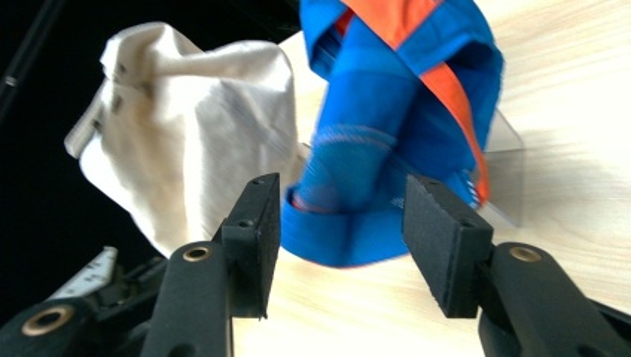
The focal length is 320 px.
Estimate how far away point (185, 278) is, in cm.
6.1
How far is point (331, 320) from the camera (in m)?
0.326
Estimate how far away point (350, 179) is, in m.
0.151
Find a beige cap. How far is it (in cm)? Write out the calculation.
Location: (186, 127)
Endpoints: (89, 179), (289, 63)
Apparent size = √((289 − 89)² + (179 − 63)²) = 231 px
True size ≈ 17.0 cm
Depth = focal length × true size / apparent size = 320 × 17.0 / 231 = 23.5 cm
